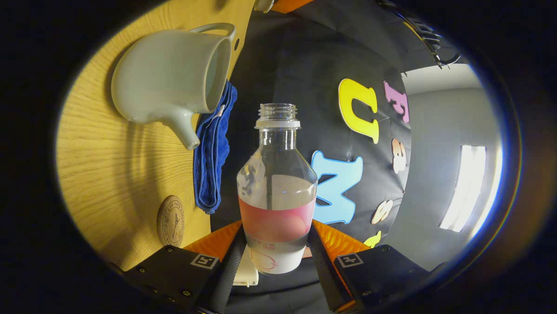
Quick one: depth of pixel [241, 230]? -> 0.118 meters
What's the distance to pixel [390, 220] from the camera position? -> 0.781 meters
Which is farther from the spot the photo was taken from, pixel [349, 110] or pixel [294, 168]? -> pixel [349, 110]
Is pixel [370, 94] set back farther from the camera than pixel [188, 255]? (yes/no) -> yes
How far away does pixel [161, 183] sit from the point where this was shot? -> 0.118 meters
